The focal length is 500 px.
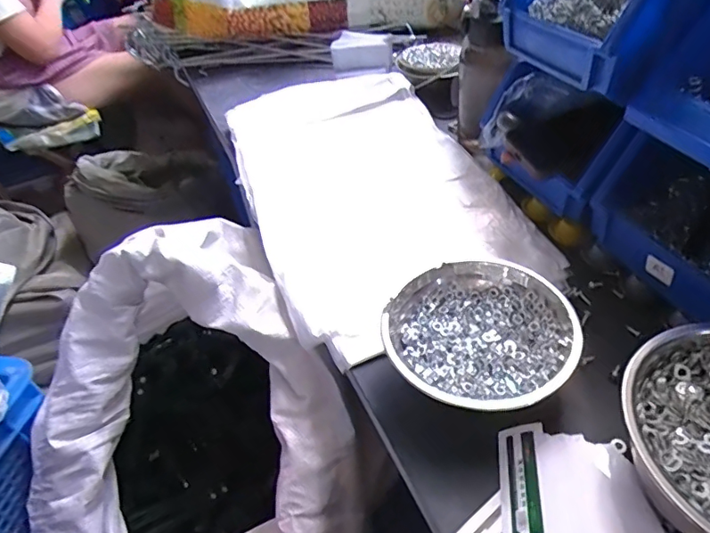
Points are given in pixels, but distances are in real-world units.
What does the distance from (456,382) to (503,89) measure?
1.330 feet

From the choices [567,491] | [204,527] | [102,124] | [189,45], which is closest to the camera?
[567,491]

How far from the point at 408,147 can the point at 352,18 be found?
0.49 m

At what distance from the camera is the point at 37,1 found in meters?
1.44

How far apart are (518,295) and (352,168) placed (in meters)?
0.36

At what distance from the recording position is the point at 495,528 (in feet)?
1.19

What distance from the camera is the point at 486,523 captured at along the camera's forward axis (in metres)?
0.37

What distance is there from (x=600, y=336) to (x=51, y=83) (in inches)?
59.80

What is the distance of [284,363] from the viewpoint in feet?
1.83

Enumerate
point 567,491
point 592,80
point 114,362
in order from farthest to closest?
point 114,362 → point 592,80 → point 567,491

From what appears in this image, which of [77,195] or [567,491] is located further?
[77,195]

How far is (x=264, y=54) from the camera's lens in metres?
1.10

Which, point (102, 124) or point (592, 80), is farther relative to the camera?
point (102, 124)

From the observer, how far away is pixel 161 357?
0.80m

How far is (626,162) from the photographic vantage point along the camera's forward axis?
49.5 cm

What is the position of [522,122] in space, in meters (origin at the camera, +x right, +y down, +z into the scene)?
(0.215, -0.184, 0.629)

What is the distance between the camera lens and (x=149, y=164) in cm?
153.3

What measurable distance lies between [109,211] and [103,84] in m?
0.41

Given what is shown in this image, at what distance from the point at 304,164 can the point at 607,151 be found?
0.43 m

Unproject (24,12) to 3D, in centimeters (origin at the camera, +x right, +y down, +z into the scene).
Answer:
(-81.1, -62.7, 128.0)

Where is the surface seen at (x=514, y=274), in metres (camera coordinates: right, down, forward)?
(0.160, 0.008, 0.490)

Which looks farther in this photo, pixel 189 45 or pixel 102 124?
pixel 102 124

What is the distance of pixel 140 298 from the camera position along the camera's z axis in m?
0.59
